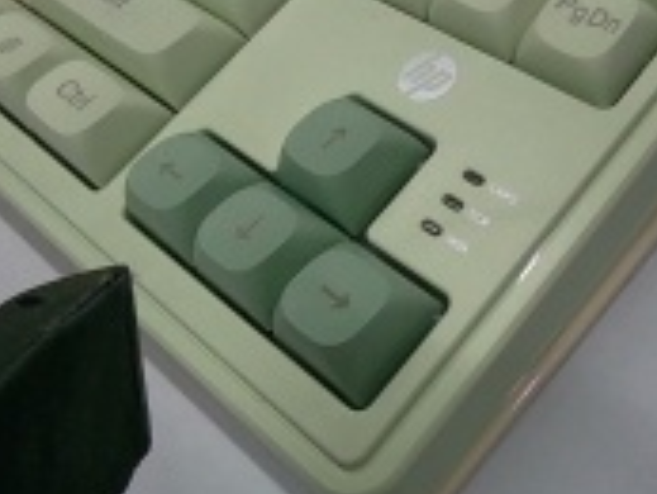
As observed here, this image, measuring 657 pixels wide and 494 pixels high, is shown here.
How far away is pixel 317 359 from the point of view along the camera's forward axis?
4.42 inches

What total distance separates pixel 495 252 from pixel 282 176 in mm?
37

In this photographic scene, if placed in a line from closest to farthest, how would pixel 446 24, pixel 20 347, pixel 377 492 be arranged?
1. pixel 20 347
2. pixel 377 492
3. pixel 446 24

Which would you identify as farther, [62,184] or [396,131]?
[62,184]

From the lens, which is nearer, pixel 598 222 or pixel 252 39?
pixel 598 222

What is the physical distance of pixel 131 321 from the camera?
0.091 metres

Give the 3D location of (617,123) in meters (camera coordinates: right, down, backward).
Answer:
(0.043, -0.018, -0.116)

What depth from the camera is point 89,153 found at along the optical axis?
0.148m

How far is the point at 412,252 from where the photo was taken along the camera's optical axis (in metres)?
0.119

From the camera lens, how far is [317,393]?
11.4 centimetres

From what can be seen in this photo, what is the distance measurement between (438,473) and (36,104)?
3.74 inches

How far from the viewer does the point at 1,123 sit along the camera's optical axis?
16.1 centimetres

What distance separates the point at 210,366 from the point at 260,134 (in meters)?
0.040

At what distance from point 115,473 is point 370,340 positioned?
0.036 metres

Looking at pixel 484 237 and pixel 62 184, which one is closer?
pixel 484 237

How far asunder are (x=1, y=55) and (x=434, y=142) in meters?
0.087

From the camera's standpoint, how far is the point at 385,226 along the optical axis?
12.3cm

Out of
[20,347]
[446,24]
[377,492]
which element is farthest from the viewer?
[446,24]

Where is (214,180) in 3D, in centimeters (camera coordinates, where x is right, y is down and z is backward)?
(-1.7, -1.0, -13.1)

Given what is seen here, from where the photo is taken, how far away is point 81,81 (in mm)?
153

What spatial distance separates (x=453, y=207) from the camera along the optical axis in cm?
12.0

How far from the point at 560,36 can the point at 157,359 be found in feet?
0.280

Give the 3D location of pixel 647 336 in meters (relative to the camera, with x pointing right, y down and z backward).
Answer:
(0.051, 0.014, -0.126)
